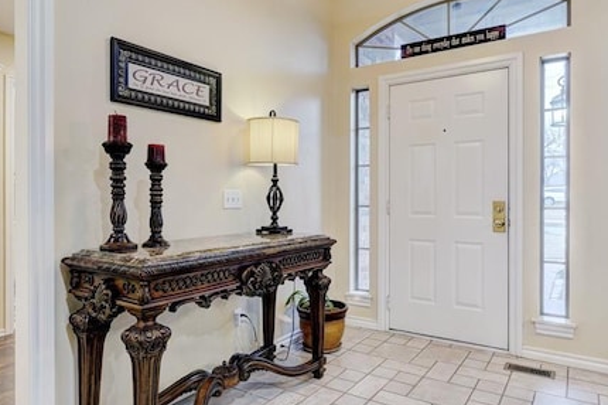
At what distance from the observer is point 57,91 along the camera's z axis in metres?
1.77

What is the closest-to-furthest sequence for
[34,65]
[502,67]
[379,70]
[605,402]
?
[34,65] → [605,402] → [502,67] → [379,70]

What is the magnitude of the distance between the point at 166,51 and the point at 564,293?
2.92 m

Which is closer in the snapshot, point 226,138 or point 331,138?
point 226,138

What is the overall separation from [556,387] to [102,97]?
9.49ft

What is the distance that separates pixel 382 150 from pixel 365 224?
0.65 m

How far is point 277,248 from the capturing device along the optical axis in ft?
7.02

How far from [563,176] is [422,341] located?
1.56 meters

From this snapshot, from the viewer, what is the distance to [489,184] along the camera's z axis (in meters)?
2.94

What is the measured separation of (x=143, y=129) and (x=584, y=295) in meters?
2.87

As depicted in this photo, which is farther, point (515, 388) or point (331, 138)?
point (331, 138)

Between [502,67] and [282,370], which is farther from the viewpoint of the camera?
[502,67]

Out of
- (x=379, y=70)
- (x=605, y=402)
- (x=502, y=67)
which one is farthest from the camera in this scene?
(x=379, y=70)

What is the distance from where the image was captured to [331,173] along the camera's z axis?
362 centimetres

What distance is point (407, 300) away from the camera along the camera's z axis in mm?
3296

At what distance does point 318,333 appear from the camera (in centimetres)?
255

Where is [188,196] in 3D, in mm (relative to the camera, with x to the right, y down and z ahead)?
(-640, -33, 2336)

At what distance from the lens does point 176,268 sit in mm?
1591

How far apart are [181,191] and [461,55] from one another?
2251mm

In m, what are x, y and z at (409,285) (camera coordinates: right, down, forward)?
(0.85, 0.67, 3.29)

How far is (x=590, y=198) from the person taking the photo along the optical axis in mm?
2621

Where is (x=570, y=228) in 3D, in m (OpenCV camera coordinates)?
(1.78, 0.18, 2.69)

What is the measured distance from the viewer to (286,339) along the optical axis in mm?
3122
